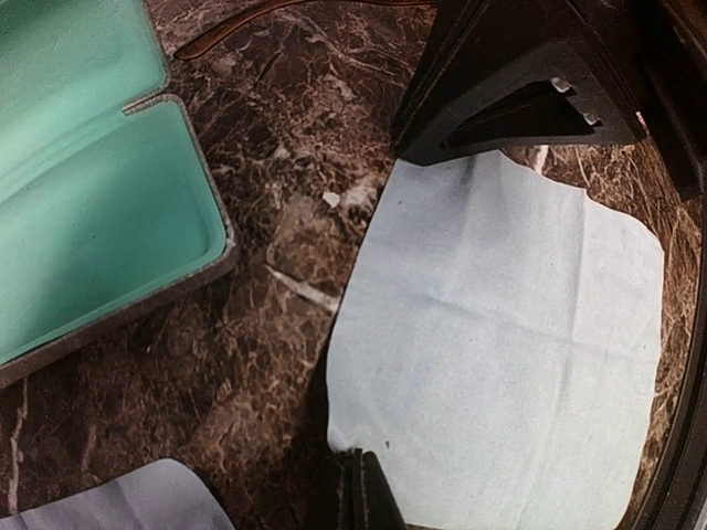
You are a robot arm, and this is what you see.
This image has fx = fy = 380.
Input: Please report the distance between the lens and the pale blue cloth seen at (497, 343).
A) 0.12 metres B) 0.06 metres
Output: A)
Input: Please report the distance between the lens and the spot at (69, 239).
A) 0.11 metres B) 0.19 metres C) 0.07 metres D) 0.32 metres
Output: A)
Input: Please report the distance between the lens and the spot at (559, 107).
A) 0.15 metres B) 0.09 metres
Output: B)
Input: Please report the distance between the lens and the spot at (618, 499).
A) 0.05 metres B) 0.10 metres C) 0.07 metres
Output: B)
